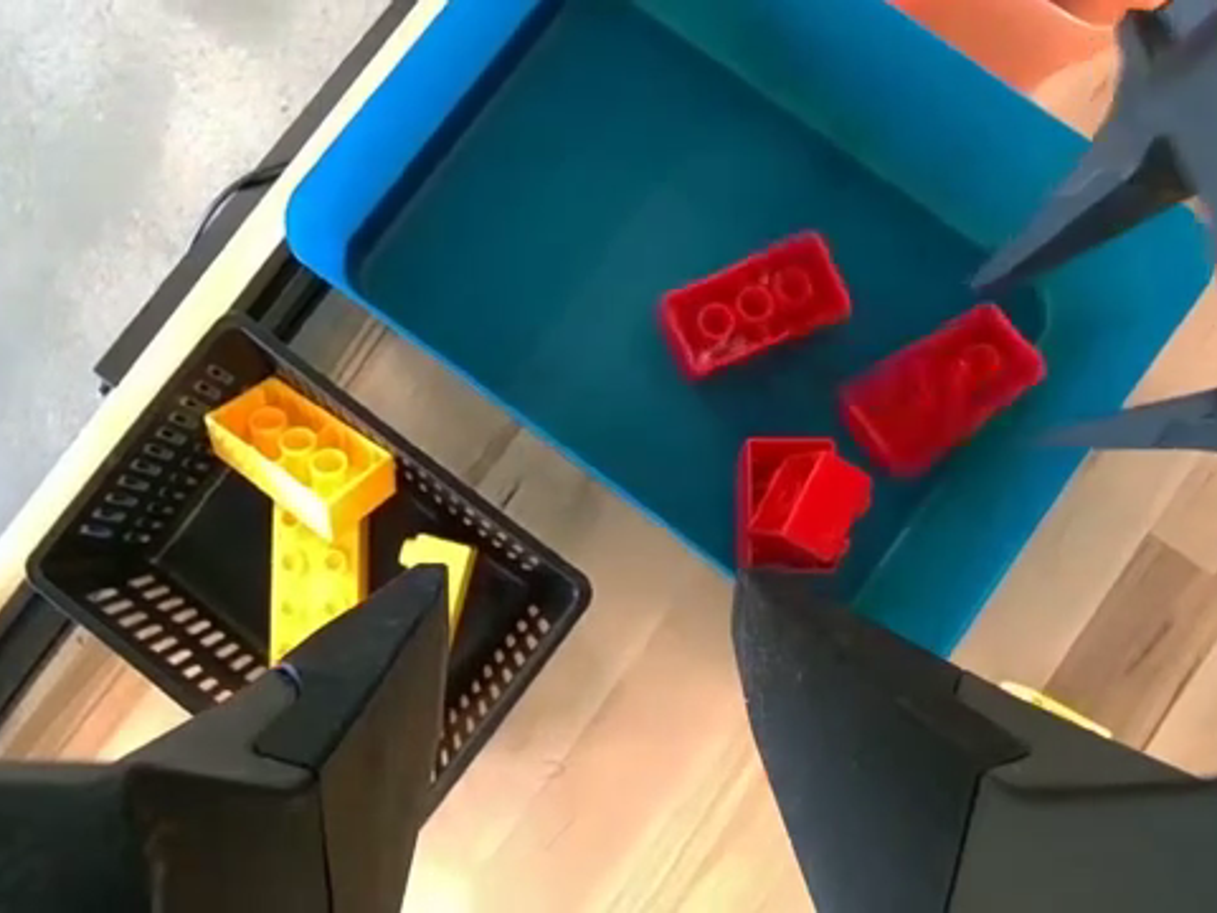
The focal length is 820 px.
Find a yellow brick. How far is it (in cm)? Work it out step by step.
Location: (280, 440)
Endpoints: (224, 404), (377, 509)
Span in pixels = √((377 − 224)² + (509 − 404)²) = 186 px
Actual span ≈ 6.8 cm
Distance from the camera = focal length × actual span ÷ span in pixels = 820 × 6.8 ÷ 186 = 30.0 cm
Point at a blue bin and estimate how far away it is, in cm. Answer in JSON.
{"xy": [594, 143], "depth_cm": 33.4}
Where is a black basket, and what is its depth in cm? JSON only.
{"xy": [150, 561], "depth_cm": 31.5}
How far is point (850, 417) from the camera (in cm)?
31.9
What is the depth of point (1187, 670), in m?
0.317
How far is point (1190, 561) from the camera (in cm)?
32.1
